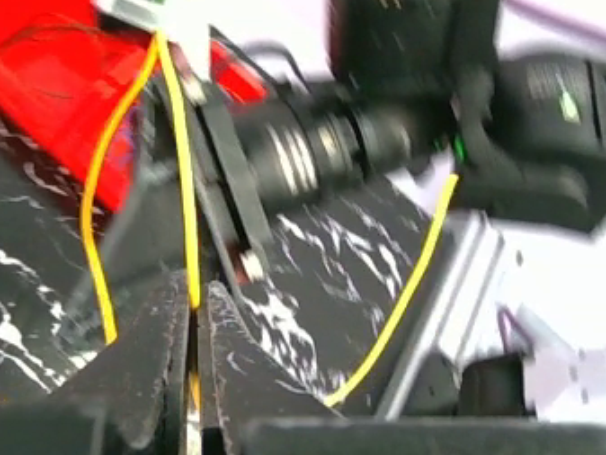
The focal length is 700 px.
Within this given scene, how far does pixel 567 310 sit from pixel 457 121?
62.6cm

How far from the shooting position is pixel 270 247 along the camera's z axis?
0.997 ft

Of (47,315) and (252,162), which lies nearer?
(252,162)

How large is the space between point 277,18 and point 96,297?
58.6cm

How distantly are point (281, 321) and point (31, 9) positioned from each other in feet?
1.176

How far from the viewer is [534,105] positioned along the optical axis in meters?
0.325

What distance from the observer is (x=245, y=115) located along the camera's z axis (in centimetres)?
31.7

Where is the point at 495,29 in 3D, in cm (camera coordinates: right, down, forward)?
(7.6, -7.9, 29.0)

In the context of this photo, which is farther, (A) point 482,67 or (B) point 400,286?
(B) point 400,286

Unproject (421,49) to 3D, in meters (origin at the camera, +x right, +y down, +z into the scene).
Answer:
(0.047, -0.072, 0.290)

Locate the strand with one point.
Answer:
(180, 182)

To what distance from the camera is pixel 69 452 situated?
0.039 meters

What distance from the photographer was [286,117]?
318 mm

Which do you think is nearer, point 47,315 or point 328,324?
point 47,315

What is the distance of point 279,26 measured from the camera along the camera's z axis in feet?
2.652

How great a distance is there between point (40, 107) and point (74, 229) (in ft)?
0.341

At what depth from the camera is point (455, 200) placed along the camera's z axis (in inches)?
12.96

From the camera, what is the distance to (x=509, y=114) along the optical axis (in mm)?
327
